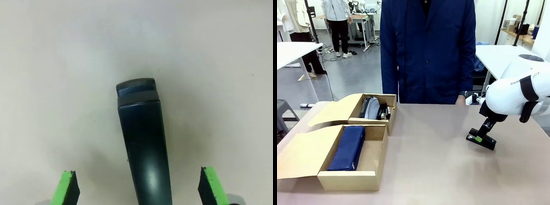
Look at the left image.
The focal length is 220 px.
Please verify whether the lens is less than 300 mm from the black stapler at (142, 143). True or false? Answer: true
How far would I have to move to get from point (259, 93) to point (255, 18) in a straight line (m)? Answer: Just about 0.071 m.
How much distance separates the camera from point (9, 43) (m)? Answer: Its depth is about 0.177 m.
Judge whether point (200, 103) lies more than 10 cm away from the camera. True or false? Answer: true
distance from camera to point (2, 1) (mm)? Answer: Roughly 170 mm.
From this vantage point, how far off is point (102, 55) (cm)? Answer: It's 18.2 cm away.
